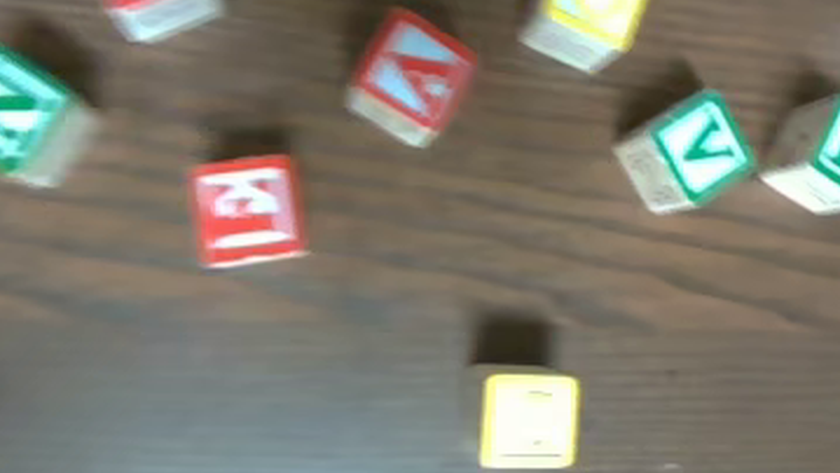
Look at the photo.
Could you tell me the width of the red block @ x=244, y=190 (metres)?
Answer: Around 0.030 metres, I'd say.
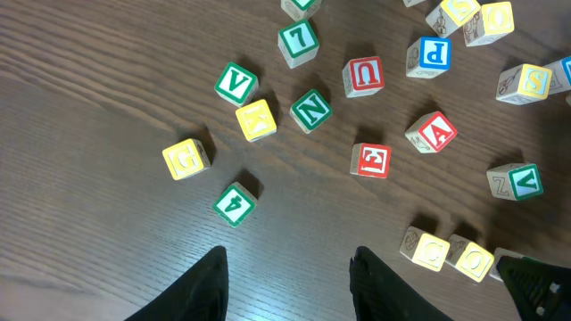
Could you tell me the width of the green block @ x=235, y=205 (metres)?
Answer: Around 0.033 metres, I'd say.
